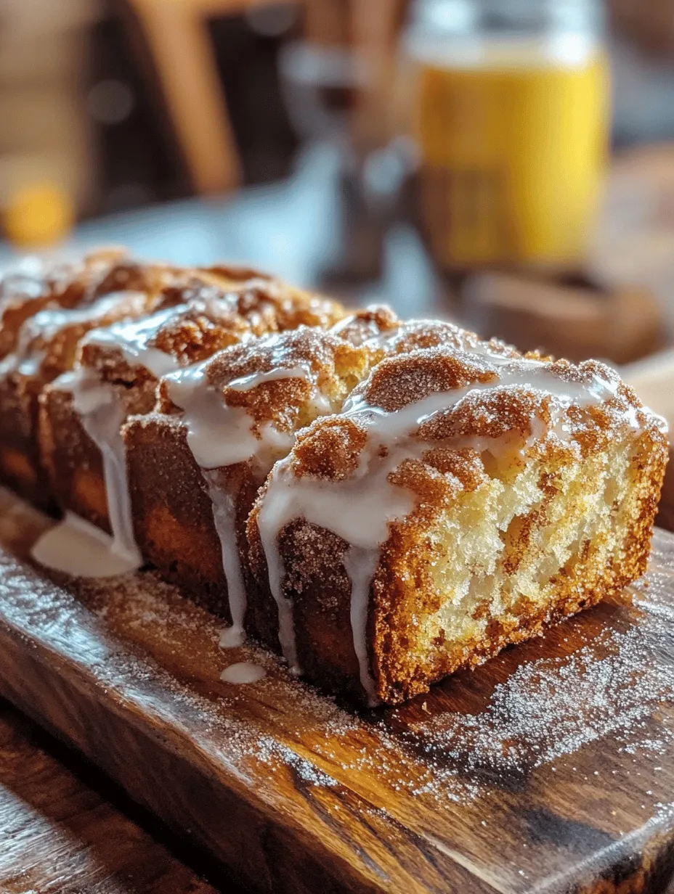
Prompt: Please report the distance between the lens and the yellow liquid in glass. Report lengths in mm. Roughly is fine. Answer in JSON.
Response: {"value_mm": 934}

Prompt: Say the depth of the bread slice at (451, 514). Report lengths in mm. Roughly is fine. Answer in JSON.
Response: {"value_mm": 462}

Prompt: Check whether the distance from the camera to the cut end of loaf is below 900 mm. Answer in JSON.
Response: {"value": true}

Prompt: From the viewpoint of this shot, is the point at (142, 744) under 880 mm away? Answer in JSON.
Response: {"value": true}

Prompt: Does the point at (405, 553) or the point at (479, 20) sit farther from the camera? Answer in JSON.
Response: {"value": "point at (479, 20)"}

